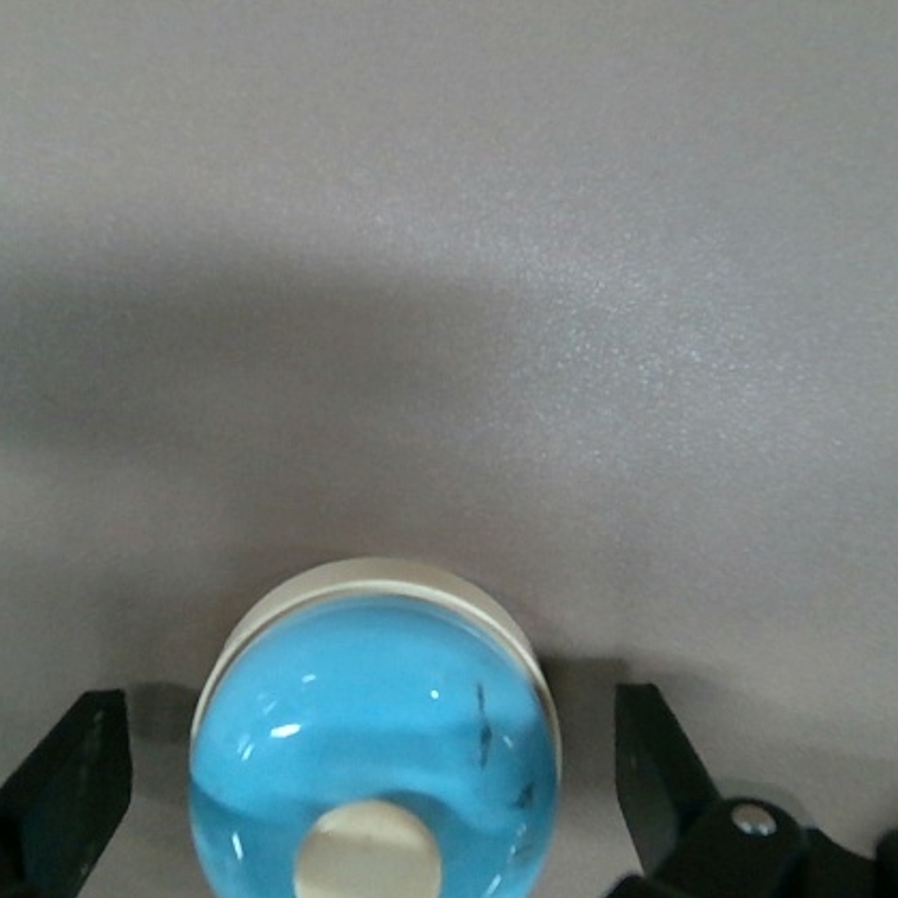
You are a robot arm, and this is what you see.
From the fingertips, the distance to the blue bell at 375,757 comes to 1.8 inches.
